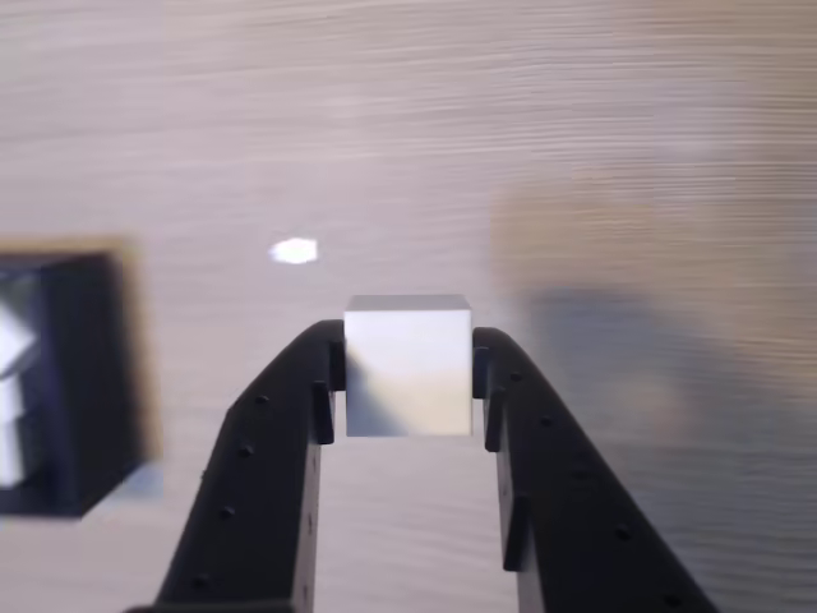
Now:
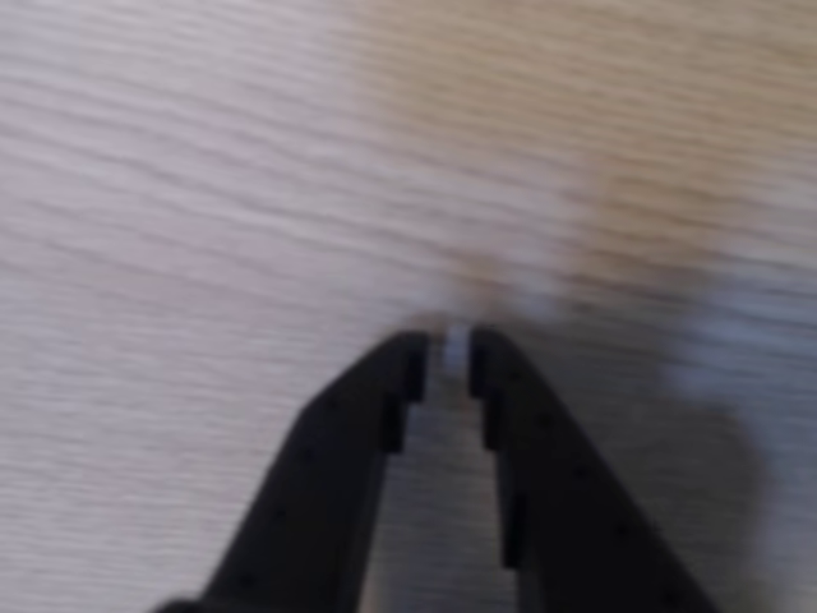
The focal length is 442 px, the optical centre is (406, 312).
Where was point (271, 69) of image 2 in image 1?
[436, 495]
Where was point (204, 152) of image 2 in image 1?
[410, 537]
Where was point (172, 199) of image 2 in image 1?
[397, 561]
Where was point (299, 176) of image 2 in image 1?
[456, 542]
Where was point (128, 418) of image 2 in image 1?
out of view
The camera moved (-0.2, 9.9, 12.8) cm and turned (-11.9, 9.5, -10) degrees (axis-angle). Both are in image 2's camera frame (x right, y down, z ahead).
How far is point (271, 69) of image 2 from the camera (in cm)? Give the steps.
Same point in image 1: (436, 495)
Lens distortion: small
With the camera's turn undone = (436, 495) rotated by (11.9, -9.5, 10) degrees = (340, 392)
Parallax in y = 392 - 69 = 323 px
Pixels from centre = 392 - 312 = 80 px
Depth = (focal length * move down - pixels from centre * move ahead) / parallax = (442 * 9.9 - 80 * 12.8) / 323 = (4375.8 - 1024) / 323 = 3351.8 / 323 = 10.4 cm
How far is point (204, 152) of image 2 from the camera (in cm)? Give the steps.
Same point in image 1: (410, 537)
Lens distortion: small
With the camera's turn undone = (410, 537) rotated by (11.9, -9.5, 10) degrees = (309, 426)
Parallax in y = 426 - 152 = 274 px
Pixels from centre = 426 - 312 = 114 px
Depth = (focal length * move down - pixels from centre * move ahead) / parallax = (442 * 9.9 - 114 * 12.8) / 274 = (4375.8 - 1459.2) / 274 = 2916.6 / 274 = 10.6 cm
